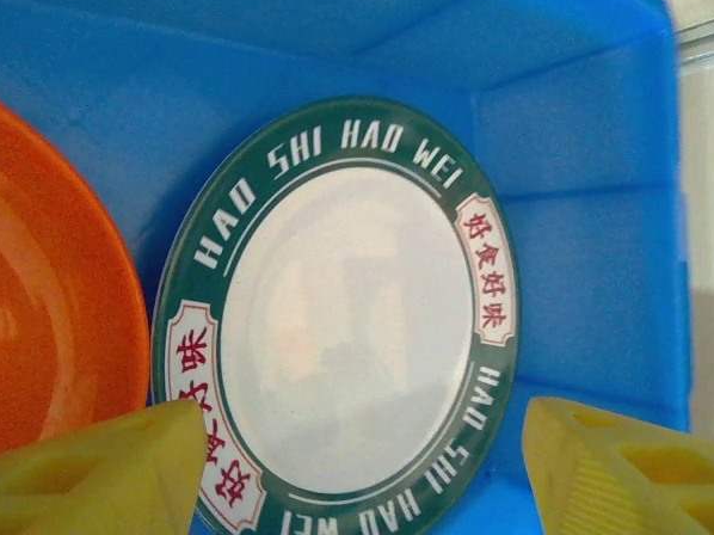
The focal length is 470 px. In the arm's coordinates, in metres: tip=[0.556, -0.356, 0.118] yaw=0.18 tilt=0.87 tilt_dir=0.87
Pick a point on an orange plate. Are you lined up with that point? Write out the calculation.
Orange plate: pixel (60, 313)
Going straight down, the gripper lands at: (213, 371)
Gap right in the image ≈ -0.042 m
Gap up in the image ≈ 0.021 m
Image right, in the arm's axes = (cos(yaw), sin(yaw)) = (cos(0.18), sin(0.18)) = (0.984, 0.179)
Image up, in the arm's axes = (-sin(yaw), cos(yaw)) = (-0.179, 0.984)
Move = gap right × image right + gap up × image up = -0.042 × (0.984, 0.179) + 0.021 × (-0.179, 0.984) = (-0.045, 0.013) m
Goal = tip + move = (0.556, -0.356) + (-0.045, 0.013) = (0.511, -0.343) m
Distance to move = √((-0.045)² + 0.013²) = 0.047 m
Lined up (within 0.02 m)? 0.047 ≥ 0.02, so no
